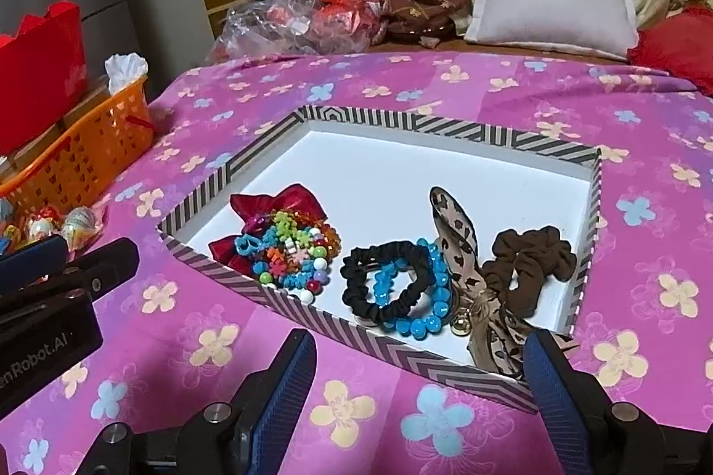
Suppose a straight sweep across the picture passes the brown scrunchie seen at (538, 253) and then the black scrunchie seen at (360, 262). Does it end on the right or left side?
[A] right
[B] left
B
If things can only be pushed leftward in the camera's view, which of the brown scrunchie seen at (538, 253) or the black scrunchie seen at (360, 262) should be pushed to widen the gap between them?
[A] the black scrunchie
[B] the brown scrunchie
A
